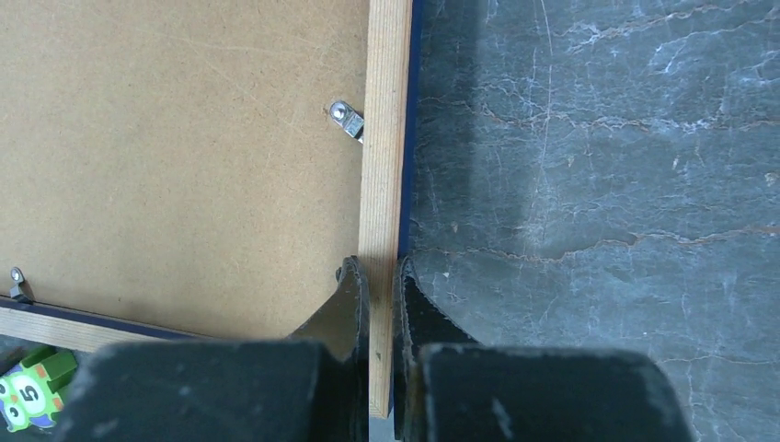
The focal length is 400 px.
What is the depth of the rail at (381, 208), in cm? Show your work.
Real size: about 1.5 cm
Endpoints: (360, 207), (400, 209)
Size in pixels = sqrt((400 - 360)^2 + (209 - 207)^2) = 40 px
Distance from the camera = focal length * real size / size in pixels = 400 * 1.5 / 40 = 15.0 cm
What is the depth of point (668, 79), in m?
0.154
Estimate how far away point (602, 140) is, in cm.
16.4
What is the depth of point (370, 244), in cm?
14.4
